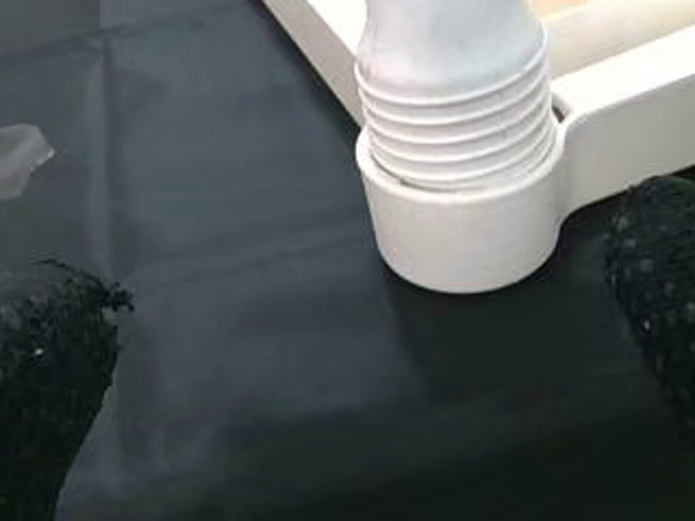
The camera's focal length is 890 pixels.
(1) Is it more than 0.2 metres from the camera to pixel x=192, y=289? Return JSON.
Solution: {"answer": true}
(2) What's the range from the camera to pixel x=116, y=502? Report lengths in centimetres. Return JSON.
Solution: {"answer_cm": 22.5}
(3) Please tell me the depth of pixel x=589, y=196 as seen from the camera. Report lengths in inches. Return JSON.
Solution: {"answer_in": 10.4}
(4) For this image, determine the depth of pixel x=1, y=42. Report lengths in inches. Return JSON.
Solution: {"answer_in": 17.0}
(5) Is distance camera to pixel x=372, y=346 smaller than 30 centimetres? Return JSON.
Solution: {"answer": true}
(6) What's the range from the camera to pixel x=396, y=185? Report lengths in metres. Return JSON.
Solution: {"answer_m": 0.229}
